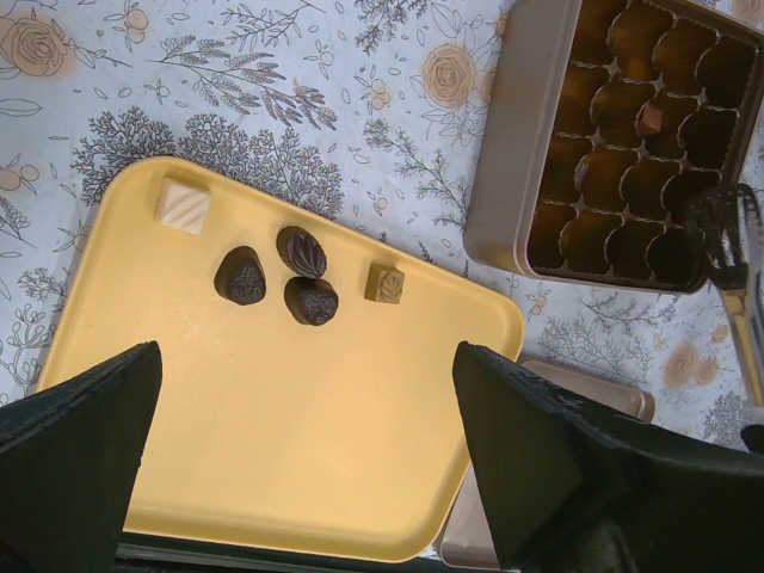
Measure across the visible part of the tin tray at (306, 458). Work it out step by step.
True size ≈ 22.4 cm
Edge pixels: (200, 540), (333, 223)
Size in the image = √((333 - 200)² + (540 - 223)²) = 344 px
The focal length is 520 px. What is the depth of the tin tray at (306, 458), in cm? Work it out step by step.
Distance = focal length · true size / size in the image = 520 · 22.4 / 344 = 33.9 cm
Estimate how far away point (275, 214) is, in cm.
30.9
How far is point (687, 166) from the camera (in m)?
0.362
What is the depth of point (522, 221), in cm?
31.2
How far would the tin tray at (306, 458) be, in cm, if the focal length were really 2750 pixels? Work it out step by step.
Distance = focal length · true size / size in the image = 2750 · 22.4 / 344 = 179.1 cm
